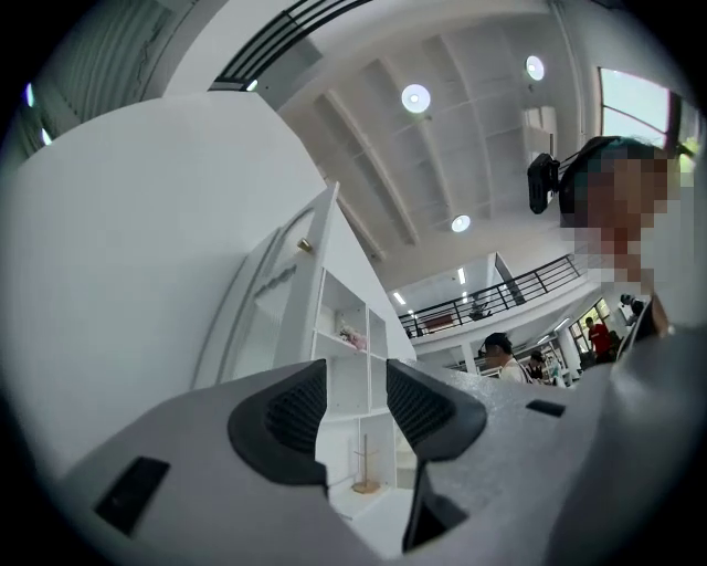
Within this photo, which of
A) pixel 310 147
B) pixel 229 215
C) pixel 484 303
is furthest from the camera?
pixel 484 303

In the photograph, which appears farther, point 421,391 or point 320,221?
point 320,221

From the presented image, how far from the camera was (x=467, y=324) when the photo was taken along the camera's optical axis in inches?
153.73

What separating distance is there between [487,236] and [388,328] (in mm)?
5668

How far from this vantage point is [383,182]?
14.493 feet

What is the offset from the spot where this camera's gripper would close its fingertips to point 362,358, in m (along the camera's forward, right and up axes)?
(0.745, 0.028, -0.373)

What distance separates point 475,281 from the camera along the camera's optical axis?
546.3 centimetres

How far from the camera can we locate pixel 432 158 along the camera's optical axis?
368.5 centimetres

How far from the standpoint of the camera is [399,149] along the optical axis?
361.9 centimetres

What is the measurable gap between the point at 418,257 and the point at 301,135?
18.263ft

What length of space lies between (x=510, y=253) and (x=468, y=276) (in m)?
1.70

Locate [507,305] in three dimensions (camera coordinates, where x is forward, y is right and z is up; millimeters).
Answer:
(3735, 4256, -721)

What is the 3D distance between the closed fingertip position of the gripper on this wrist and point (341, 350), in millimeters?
760

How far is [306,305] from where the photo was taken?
0.658 ft

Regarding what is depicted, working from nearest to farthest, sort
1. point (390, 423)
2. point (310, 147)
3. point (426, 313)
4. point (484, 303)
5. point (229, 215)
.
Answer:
point (229, 215) < point (390, 423) < point (310, 147) < point (484, 303) < point (426, 313)

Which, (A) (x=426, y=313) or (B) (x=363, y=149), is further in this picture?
(A) (x=426, y=313)

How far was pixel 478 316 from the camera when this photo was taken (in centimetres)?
430.3

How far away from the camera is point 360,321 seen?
1010 millimetres

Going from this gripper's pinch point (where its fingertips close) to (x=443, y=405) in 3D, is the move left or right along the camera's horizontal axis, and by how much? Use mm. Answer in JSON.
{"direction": "right", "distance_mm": 24}

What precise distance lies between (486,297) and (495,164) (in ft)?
13.05

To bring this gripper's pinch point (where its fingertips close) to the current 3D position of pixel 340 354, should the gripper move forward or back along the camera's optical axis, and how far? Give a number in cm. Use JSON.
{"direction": "forward", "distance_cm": 75.3}

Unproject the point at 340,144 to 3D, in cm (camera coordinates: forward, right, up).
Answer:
(358.2, -39.5, 348.0)

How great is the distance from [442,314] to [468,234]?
3145 mm

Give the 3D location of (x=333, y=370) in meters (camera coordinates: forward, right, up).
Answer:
(0.889, -0.133, -0.524)

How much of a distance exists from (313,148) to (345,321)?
4669 millimetres

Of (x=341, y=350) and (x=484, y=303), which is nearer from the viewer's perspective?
(x=341, y=350)

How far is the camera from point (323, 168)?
410.5 cm
